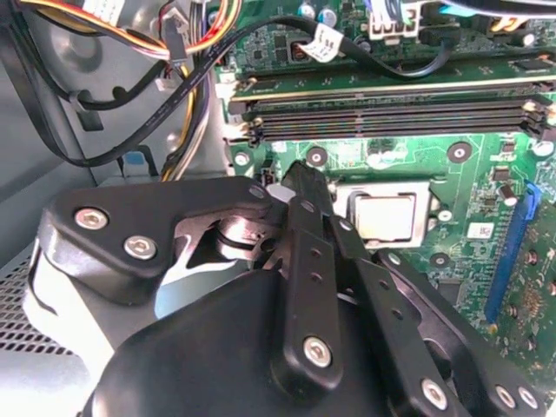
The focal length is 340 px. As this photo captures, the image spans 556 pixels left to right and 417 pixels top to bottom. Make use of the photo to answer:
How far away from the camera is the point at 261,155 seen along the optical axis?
0.665ft

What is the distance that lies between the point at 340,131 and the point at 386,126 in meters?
0.02

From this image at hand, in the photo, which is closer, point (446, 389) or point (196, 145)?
point (446, 389)

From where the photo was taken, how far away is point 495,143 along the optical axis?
17.6 cm

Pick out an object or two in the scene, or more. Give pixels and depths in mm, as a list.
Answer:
- cpu (386,217): 204 mm

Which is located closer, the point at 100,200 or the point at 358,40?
the point at 100,200

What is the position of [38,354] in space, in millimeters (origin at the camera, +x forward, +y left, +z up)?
(119, 84, -52)

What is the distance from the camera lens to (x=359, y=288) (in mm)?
94

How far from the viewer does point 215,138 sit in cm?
21.2

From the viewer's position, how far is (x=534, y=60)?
0.463ft

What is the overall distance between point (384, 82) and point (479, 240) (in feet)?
0.42

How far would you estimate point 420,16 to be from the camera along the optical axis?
0.14 m

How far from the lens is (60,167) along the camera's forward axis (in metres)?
0.22

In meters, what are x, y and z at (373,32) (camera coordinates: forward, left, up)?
(0.137, -0.039, 0.070)

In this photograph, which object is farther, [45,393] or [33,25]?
[33,25]

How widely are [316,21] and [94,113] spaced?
150 millimetres

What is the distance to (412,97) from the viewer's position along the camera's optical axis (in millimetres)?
170

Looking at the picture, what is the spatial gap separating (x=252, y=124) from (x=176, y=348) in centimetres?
13.7
